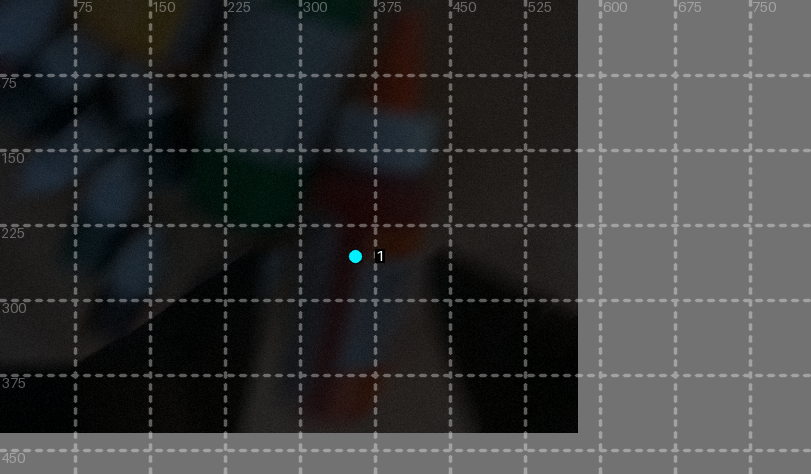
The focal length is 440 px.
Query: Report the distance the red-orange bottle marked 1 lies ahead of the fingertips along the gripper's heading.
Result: 0.3 in
